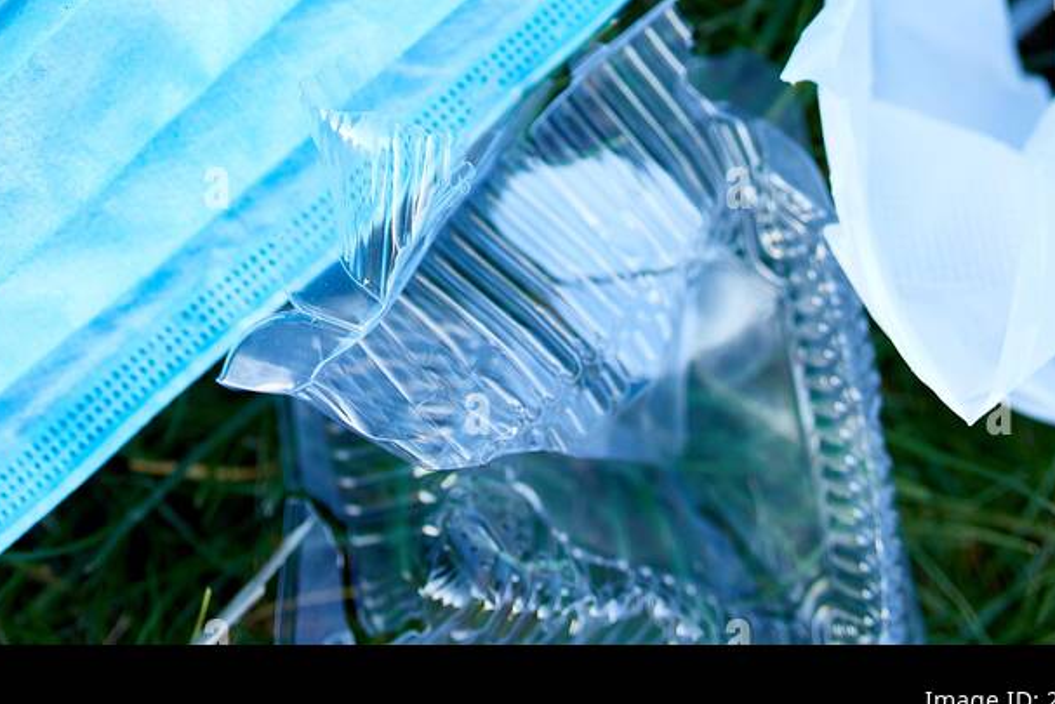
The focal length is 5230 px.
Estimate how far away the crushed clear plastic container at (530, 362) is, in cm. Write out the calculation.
Opposite edges: (222, 371), (878, 371)
Actual size ≈ 11.9 cm
Size in pixels = 878 − 222 = 656 px
Depth = focal length × actual size ÷ size in pixels = 5230 × 11.9 ÷ 656 = 94.9 cm
